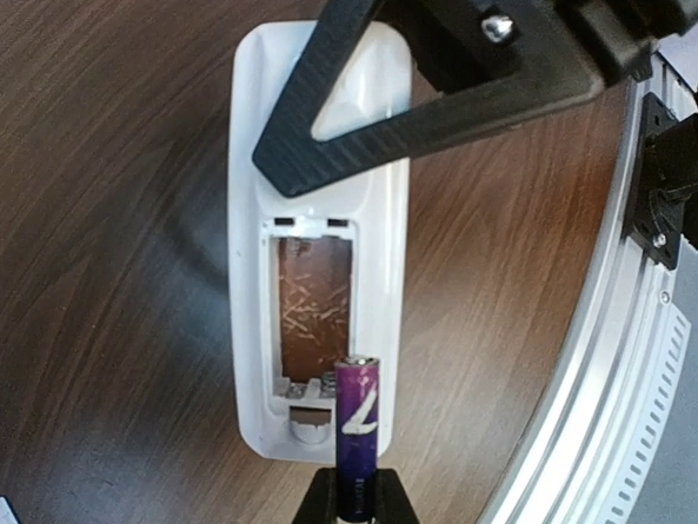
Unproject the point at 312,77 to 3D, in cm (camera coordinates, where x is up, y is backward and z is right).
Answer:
(4.2, -8.4, -0.8)

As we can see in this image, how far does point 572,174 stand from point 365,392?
26.4 cm

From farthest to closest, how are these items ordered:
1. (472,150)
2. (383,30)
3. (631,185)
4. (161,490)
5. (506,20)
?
(631,185) > (472,150) > (161,490) > (383,30) > (506,20)

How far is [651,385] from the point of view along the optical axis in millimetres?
235

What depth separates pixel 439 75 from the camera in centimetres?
10.6

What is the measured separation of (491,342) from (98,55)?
1.055 ft

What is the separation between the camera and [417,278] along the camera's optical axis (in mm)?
219

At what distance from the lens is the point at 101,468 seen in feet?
0.527

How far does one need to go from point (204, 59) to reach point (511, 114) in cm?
22.4

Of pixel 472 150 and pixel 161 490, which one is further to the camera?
pixel 472 150

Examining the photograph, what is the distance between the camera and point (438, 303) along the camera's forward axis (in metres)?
0.218

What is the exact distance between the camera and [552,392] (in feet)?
0.718

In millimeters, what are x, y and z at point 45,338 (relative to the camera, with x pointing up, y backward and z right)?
(-40, -170, -166)

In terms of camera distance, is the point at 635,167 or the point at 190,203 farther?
the point at 635,167

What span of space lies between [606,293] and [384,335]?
0.739ft

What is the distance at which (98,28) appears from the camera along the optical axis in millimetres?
219

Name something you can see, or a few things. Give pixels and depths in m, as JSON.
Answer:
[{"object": "slim purple battery", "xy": [357, 424], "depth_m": 0.083}, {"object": "glossy remote", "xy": [252, 246], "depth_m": 0.102}]

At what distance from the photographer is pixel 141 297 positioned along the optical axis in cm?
18.7
